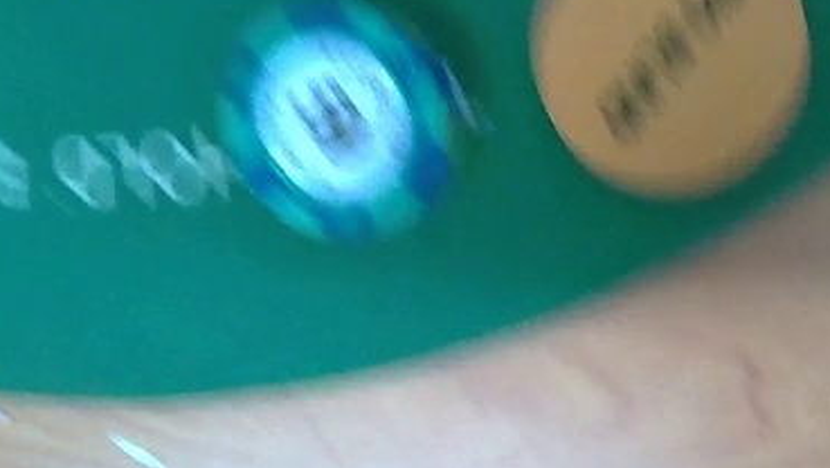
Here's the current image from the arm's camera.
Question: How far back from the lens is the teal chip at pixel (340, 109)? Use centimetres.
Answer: 15.8 cm

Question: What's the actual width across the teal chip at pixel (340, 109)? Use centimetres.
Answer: 4.6 cm

